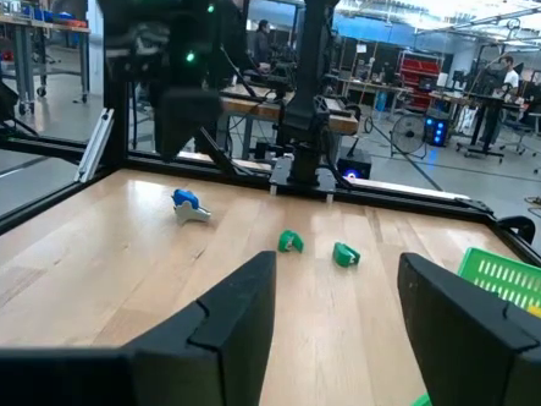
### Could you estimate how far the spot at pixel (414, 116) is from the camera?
4750 millimetres.

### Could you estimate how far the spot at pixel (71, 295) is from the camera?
394 millimetres.

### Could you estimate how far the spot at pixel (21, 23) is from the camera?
3772 millimetres.

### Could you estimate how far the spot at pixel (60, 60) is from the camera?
4930 millimetres.

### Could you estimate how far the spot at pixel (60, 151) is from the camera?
788 millimetres.

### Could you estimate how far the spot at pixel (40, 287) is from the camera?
399 millimetres.

